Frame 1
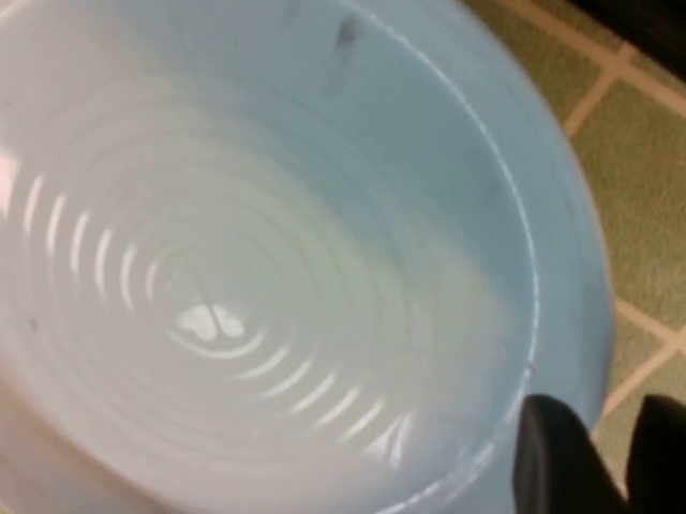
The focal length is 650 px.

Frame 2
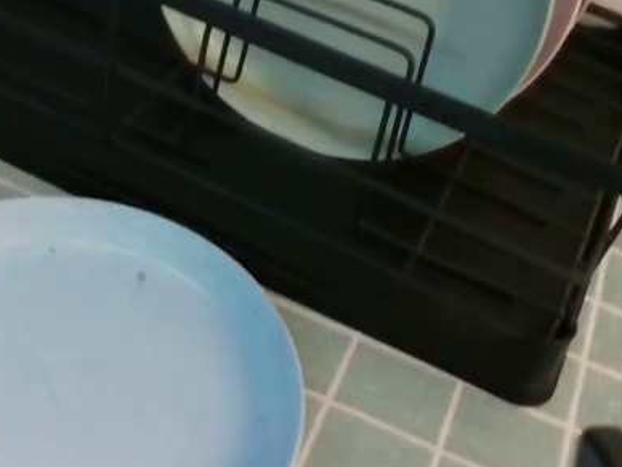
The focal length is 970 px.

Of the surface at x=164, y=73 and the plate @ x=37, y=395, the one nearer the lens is the plate @ x=37, y=395.
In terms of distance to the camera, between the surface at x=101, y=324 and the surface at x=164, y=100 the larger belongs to the surface at x=164, y=100.
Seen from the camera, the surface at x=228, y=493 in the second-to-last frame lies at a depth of 0.21 meters.
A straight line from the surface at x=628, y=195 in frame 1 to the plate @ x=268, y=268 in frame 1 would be 0.09 meters long.
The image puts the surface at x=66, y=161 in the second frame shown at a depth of 0.45 meters.
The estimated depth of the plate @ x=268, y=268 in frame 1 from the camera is 0.17 meters.
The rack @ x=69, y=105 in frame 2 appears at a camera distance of 0.48 meters.
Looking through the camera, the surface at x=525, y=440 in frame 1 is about 0.10 meters away.
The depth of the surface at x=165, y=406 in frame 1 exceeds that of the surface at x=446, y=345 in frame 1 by 0.03 meters.
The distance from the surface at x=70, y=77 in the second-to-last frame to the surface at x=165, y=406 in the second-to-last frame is 0.10 meters.
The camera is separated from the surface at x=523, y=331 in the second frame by 0.41 meters.
